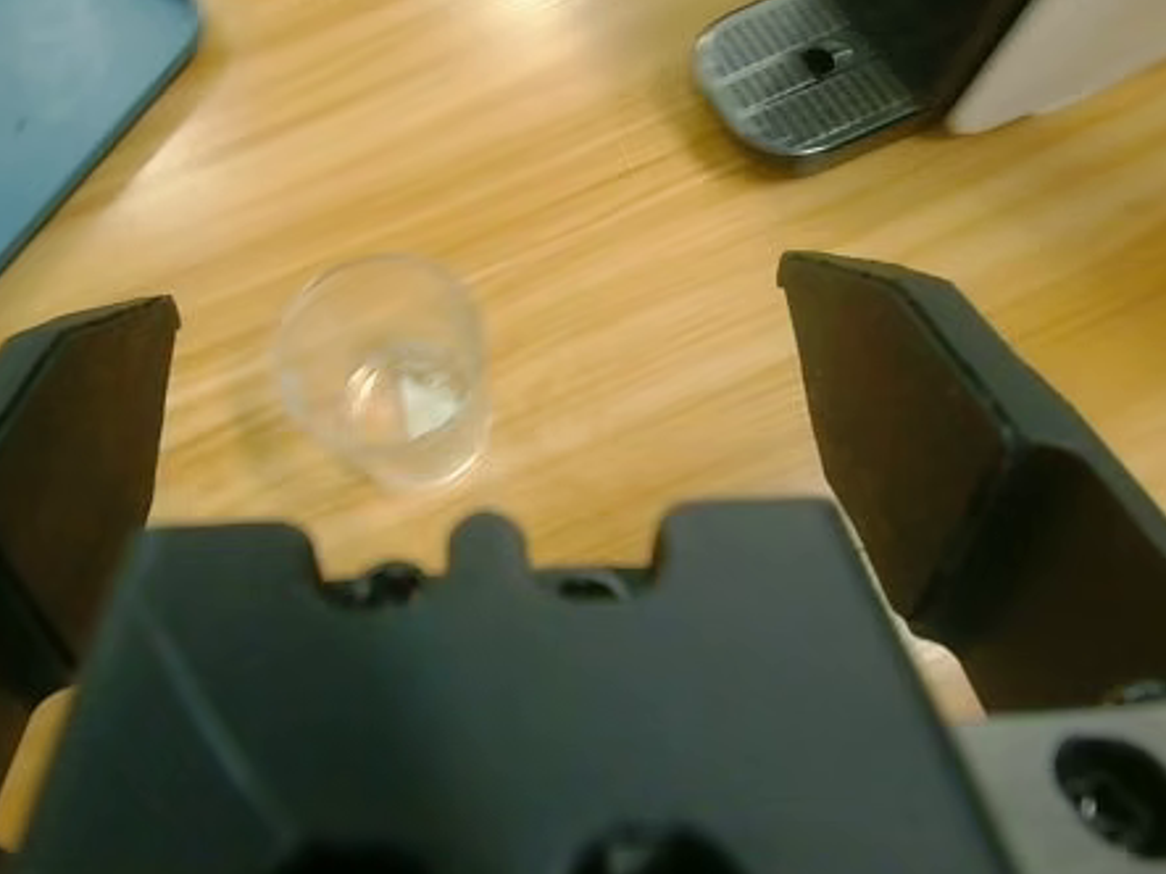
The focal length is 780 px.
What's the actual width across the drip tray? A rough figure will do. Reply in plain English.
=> Just about 9 centimetres.
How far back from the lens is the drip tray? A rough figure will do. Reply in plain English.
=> The depth is 35 centimetres.
